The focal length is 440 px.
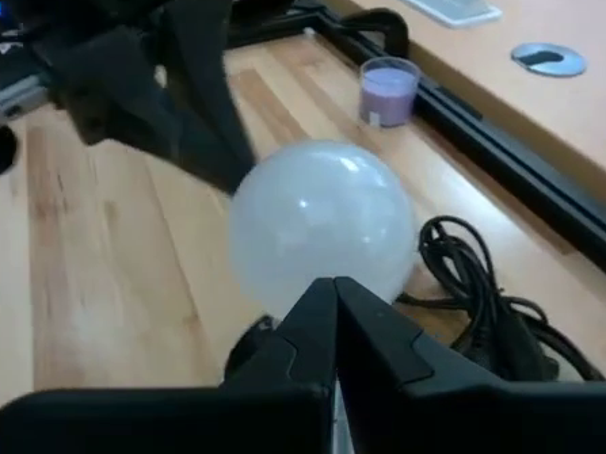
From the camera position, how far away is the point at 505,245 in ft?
0.960

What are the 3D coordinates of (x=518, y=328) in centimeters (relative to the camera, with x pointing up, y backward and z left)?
(-5.2, -22.7, -11.1)

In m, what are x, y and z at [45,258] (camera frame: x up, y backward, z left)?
(-0.021, -0.298, 0.174)

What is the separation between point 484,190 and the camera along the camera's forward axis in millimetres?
332

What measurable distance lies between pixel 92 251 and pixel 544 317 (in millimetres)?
288

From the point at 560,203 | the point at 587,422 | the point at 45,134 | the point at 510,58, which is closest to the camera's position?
the point at 587,422

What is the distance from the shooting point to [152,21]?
163 millimetres

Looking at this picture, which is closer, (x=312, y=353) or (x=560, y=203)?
(x=312, y=353)

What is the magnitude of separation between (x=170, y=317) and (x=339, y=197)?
163 mm

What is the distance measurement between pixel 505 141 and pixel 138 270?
0.287 metres

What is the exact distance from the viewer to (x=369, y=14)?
0.482 m

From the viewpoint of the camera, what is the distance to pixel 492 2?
1.847ft

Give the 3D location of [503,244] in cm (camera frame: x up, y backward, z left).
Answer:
(-1.2, -29.4, -13.4)

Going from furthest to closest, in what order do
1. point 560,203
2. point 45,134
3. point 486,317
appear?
point 45,134 > point 560,203 > point 486,317

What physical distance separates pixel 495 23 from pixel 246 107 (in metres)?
0.321

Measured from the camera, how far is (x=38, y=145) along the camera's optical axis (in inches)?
15.37

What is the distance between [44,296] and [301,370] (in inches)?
10.59

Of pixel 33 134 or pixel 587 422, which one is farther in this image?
pixel 33 134

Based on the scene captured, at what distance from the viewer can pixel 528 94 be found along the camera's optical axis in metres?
0.404

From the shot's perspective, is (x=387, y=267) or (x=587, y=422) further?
(x=387, y=267)

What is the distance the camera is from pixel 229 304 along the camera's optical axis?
10.54 inches

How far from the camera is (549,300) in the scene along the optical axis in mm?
262

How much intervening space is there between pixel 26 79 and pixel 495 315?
241mm
